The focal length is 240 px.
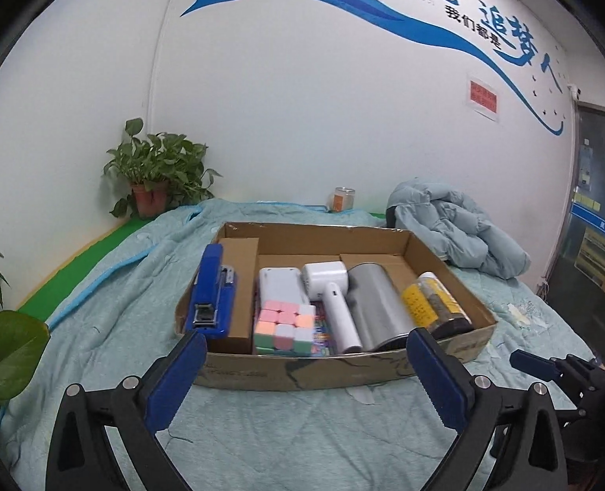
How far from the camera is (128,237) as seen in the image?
47.6 centimetres

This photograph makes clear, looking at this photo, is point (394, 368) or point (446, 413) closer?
point (446, 413)

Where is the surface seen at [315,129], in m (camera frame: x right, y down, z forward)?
(0.047, -0.446, 0.859)

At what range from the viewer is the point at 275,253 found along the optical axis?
0.53m

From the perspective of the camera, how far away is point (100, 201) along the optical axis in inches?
22.43

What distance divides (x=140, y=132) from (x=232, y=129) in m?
0.37

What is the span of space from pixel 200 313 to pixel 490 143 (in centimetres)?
144.1

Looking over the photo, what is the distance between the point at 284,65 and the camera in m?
0.73

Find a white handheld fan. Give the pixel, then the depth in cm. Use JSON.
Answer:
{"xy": [330, 296], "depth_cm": 30.0}

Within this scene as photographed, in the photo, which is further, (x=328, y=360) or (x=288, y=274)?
(x=288, y=274)

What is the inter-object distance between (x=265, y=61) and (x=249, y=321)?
0.92 m

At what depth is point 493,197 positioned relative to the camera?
1.03 metres

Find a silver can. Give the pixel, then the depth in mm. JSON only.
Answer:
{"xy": [378, 305], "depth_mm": 276}

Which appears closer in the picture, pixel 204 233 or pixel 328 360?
pixel 328 360

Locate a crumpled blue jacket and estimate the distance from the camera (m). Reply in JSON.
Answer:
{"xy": [455, 230], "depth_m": 0.547}

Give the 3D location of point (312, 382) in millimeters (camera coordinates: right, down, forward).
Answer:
(11, 146, 230)

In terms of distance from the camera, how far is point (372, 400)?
22.5cm

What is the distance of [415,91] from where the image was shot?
81.2 cm

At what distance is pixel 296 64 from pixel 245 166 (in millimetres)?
459

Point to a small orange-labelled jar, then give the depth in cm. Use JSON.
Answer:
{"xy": [343, 199], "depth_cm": 90.3}

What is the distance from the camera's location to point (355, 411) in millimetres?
212

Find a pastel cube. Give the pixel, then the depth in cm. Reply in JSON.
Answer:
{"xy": [285, 326], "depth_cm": 21.6}

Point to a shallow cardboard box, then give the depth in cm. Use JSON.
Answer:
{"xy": [337, 373], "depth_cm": 22.6}
